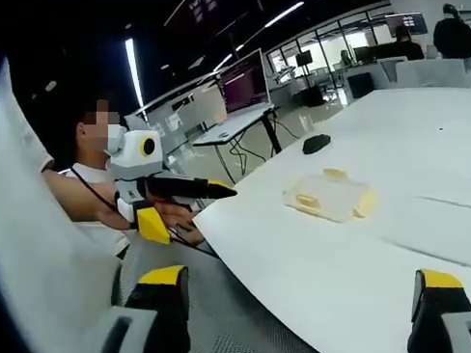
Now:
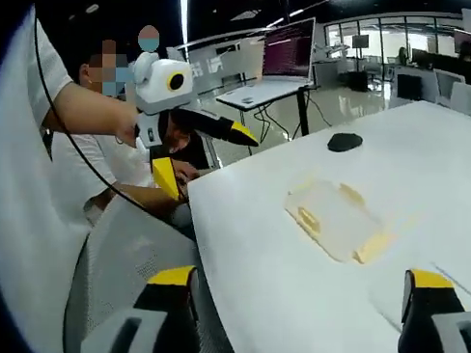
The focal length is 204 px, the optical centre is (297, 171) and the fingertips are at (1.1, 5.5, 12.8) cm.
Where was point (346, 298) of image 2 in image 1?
[359, 244]
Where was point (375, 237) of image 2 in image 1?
[365, 195]
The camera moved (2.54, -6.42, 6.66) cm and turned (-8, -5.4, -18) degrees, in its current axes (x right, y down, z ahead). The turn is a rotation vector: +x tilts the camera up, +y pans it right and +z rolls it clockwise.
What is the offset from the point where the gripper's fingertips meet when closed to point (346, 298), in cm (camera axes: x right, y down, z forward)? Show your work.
In image 1: (359, 244)
Lens distortion: too large to triangulate
Estimated depth ≈ 21.6 cm
Right of the camera ≈ 6.3 cm
Down from the camera ≈ 16.1 cm
Offset = (right, down, depth) - fingertips = (6.3, 16.1, 21.6) - (1.1, 5.5, 12.8) = (5.2, 10.6, 8.8) cm
Would the fingertips close on that exact spot? no
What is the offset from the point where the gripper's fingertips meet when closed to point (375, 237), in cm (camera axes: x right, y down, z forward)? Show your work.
In image 1: (365, 195)
Lens distortion: too large to triangulate
Estimated depth ≈ 29.0 cm
Right of the camera ≈ 12.2 cm
Down from the camera ≈ 10.3 cm
Offset = (right, down, depth) - fingertips = (12.2, 10.3, 29.0) - (1.1, 5.5, 12.8) = (11.1, 4.8, 16.2) cm
Would the fingertips close on that exact spot? no
